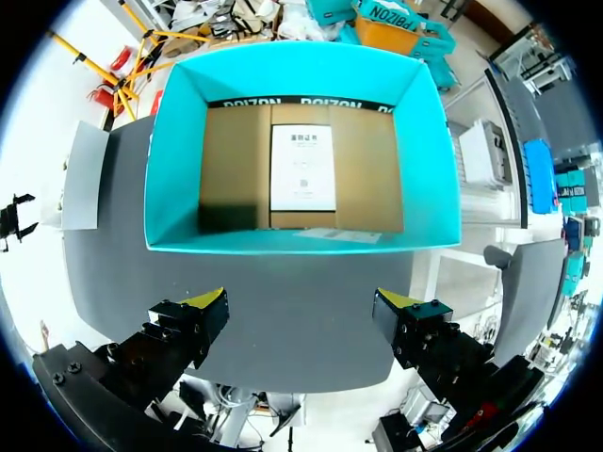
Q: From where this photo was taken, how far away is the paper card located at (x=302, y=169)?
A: ~13.7 in
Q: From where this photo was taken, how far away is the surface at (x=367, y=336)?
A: ~14.0 in
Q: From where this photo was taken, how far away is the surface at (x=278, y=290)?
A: ~13.8 in
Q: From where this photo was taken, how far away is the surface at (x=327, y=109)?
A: ~13.5 in
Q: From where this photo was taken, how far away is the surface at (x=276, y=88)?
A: ~11.5 in
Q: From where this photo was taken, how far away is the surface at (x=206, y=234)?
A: ~12.2 in
